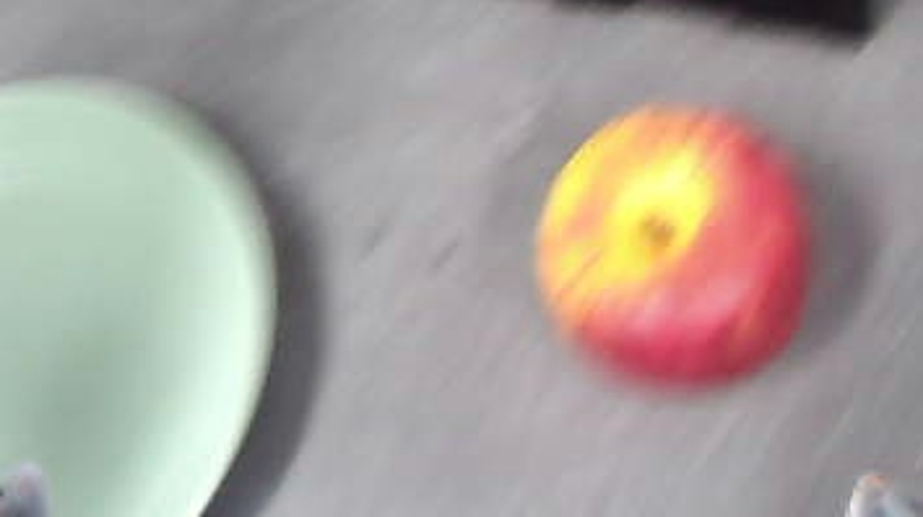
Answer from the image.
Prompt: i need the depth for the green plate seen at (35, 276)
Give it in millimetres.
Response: 402 mm

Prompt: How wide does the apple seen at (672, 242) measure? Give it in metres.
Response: 0.066 m

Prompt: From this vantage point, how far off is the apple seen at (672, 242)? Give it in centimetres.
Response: 28.8 cm

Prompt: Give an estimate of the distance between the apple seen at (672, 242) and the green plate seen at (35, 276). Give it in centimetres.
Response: 22.8 cm

